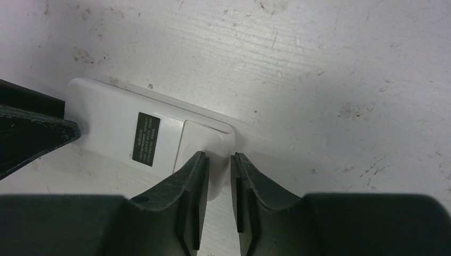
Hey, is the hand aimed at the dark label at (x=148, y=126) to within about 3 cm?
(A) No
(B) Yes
A
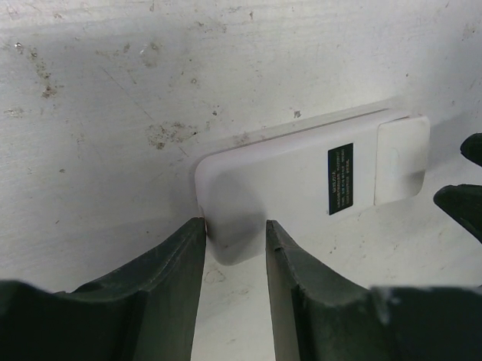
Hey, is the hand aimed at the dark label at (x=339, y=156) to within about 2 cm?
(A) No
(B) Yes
A
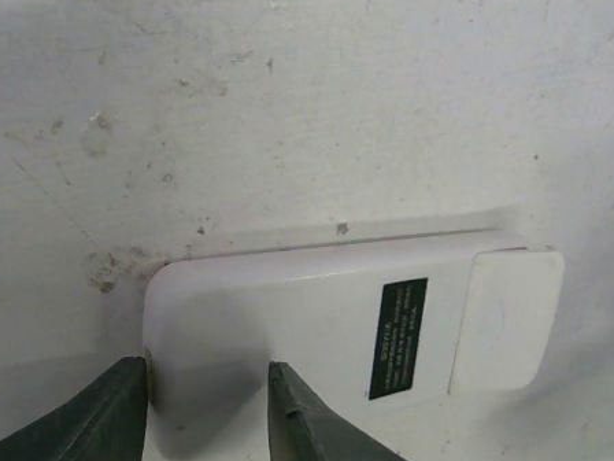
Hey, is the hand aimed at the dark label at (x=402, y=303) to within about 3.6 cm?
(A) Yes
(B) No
B
